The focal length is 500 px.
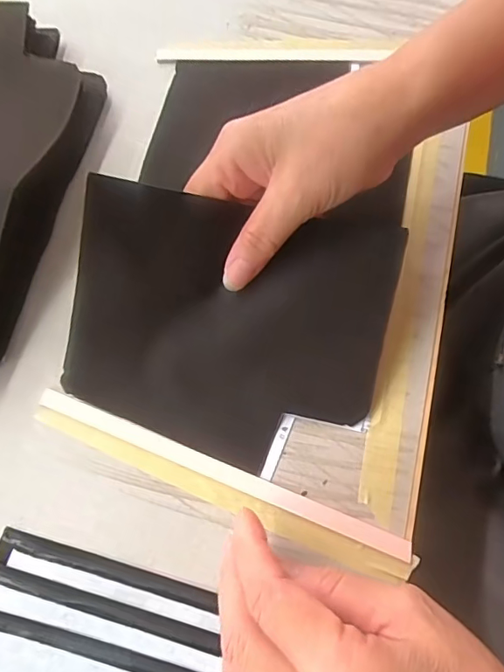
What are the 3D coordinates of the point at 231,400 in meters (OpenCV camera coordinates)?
(-0.011, 0.036, 0.277)

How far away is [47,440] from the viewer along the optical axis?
28.2 cm

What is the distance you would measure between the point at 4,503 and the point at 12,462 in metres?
0.022

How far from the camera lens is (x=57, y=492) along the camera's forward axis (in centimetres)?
27.3

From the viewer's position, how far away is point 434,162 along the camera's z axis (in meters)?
0.324

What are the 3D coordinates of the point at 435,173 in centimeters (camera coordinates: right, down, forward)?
(12.0, -10.6, 32.2)

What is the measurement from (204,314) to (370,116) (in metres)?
0.129

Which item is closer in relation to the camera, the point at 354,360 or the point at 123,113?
the point at 354,360

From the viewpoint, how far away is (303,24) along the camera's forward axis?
14.44 inches

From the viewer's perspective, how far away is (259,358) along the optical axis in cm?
27.1

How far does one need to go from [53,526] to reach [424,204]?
0.944ft

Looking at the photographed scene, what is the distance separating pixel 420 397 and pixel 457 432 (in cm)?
16.5

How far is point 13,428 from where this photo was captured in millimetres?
286

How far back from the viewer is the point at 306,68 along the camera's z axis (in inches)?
13.95

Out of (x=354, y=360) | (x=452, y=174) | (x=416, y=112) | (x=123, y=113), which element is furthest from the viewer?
(x=123, y=113)

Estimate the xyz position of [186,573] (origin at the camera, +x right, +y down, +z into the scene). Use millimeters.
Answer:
(-34, 123, 255)

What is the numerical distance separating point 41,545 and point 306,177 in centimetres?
23.3

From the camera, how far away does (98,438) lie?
28.0 cm

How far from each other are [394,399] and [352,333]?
48mm

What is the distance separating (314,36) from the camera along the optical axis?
0.363m

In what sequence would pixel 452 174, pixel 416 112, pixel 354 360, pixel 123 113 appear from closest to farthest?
pixel 416 112 < pixel 354 360 < pixel 452 174 < pixel 123 113

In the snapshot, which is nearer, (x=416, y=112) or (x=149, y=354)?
(x=416, y=112)
